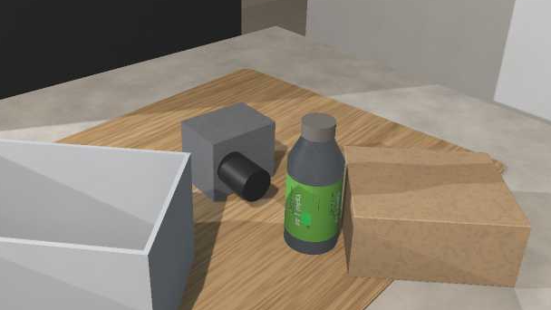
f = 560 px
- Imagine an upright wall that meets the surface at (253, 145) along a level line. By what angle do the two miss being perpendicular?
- 90°
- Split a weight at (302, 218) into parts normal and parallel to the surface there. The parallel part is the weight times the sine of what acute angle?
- 90°
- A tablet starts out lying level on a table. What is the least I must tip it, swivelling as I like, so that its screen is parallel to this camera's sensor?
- 59°
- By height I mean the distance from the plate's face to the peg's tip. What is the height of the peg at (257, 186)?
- 43 millimeters
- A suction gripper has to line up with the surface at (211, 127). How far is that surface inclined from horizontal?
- 0°
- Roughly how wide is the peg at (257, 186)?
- 35 millimeters
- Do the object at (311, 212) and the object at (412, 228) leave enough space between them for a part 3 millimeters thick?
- yes
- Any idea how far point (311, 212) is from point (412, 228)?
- 86 millimeters
